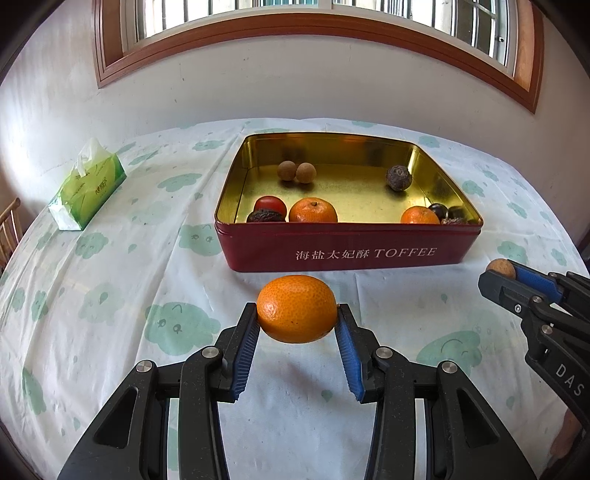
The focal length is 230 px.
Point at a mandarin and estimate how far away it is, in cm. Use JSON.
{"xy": [297, 308], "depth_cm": 10.1}
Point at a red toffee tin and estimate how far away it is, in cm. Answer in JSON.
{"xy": [347, 255], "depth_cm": 17.1}
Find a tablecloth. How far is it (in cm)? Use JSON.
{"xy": [111, 295], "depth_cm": 15.9}
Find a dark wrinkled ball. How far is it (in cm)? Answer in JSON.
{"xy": [398, 177], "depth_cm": 25.5}
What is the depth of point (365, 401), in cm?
6.3
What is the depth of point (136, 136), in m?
0.577
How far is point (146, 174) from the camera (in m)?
0.308
